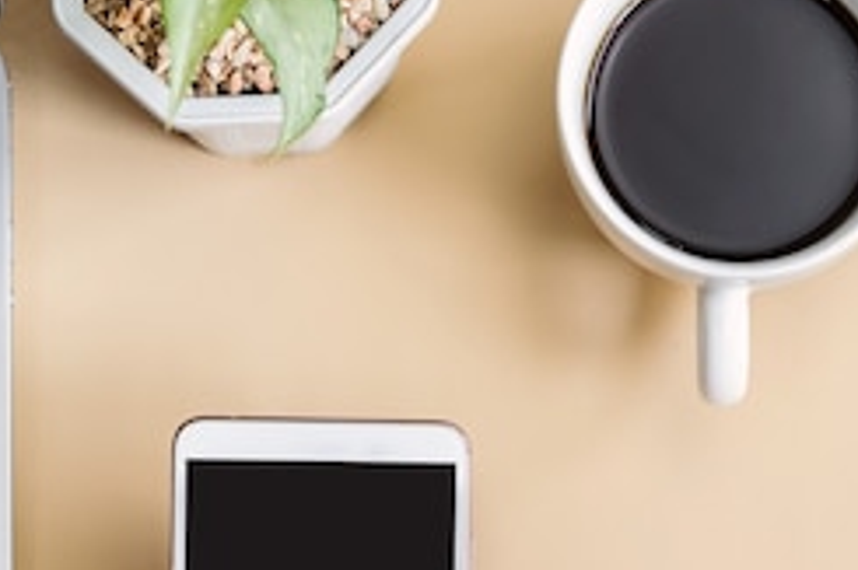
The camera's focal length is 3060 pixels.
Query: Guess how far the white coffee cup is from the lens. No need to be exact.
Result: 75cm
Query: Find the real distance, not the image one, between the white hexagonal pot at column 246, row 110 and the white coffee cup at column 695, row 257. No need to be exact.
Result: 11cm
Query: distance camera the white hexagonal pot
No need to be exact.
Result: 74cm
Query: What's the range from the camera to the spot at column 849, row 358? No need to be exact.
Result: 80cm
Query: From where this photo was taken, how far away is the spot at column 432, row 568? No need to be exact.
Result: 76cm
